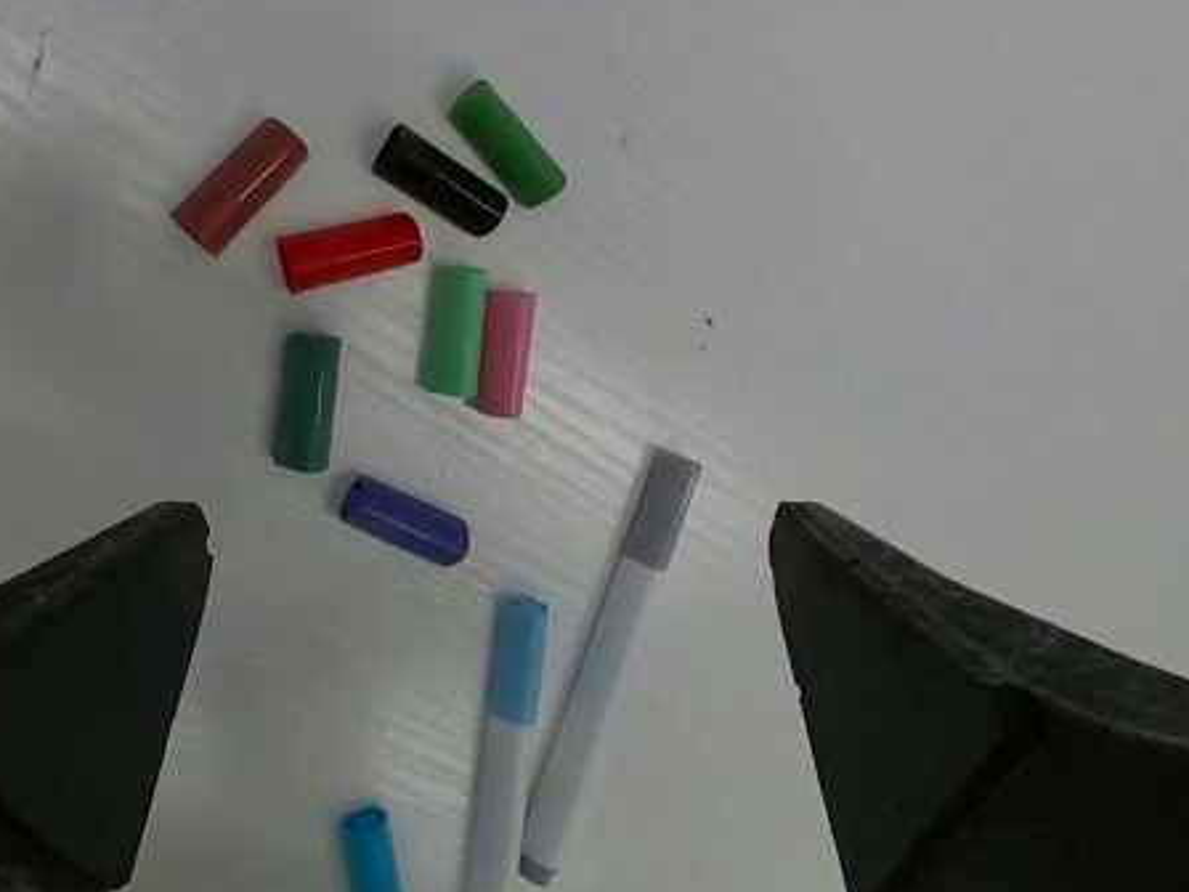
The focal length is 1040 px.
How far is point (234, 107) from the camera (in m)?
0.218
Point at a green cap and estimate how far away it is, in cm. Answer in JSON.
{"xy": [481, 115], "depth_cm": 23.3}
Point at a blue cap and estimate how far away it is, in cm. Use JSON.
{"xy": [370, 856], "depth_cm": 25.9}
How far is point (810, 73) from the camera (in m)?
0.276
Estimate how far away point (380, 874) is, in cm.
26.1
